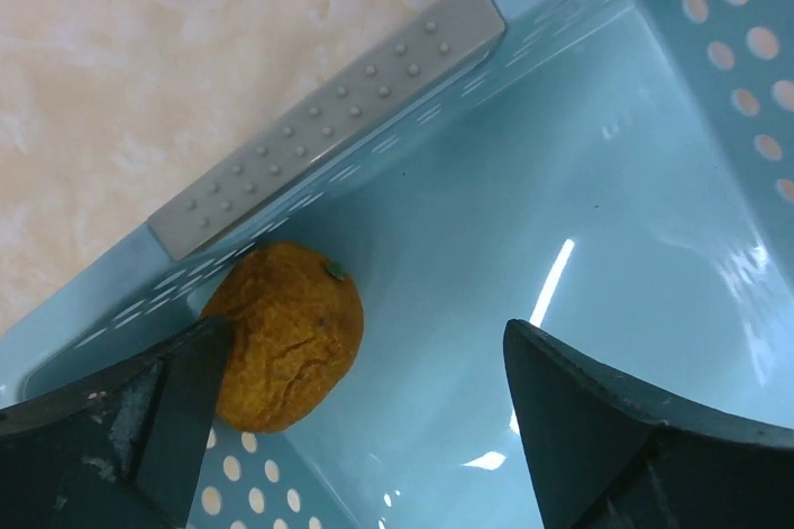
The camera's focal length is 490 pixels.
Looking at the image, how far left or right of the fingertips is the blue basket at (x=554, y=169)? Give it in meters. Tell me briefly.
About 0.065 metres to the right, I think.
How far forward must the end effector still travel before its fingertips draw level with the blue basket? Give it in meters. Tell me briefly.
Roughly 0.051 metres.
